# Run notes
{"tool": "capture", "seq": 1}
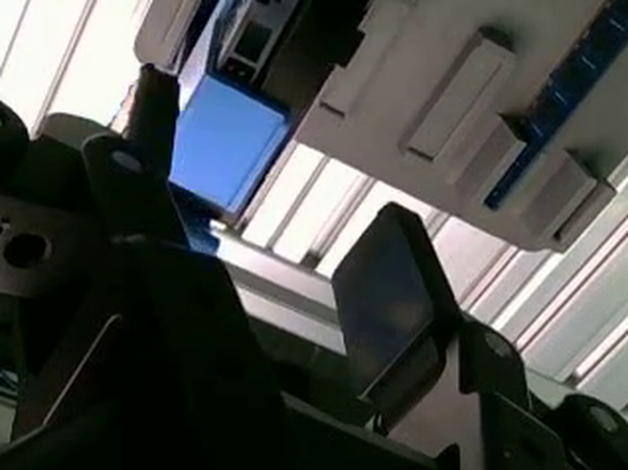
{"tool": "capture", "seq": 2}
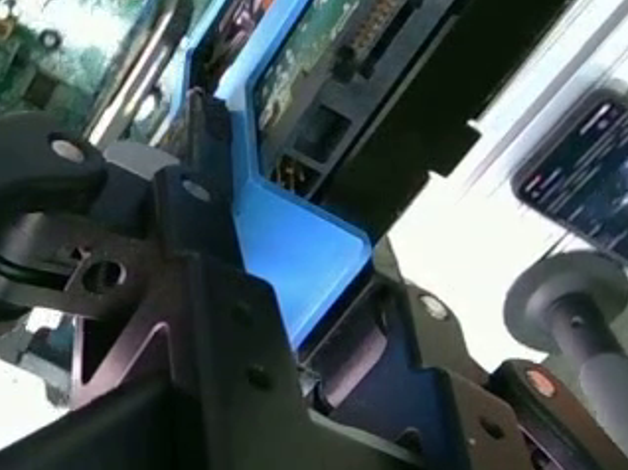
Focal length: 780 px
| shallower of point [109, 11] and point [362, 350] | Point [362, 350]. |
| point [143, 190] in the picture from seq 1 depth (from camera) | 10.7 centimetres. |
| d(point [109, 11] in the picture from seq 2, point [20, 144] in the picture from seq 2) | 32.7 centimetres. |
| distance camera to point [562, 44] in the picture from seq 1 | 32.0 centimetres. |
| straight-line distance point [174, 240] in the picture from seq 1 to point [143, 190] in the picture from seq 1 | 1.1 centimetres. |
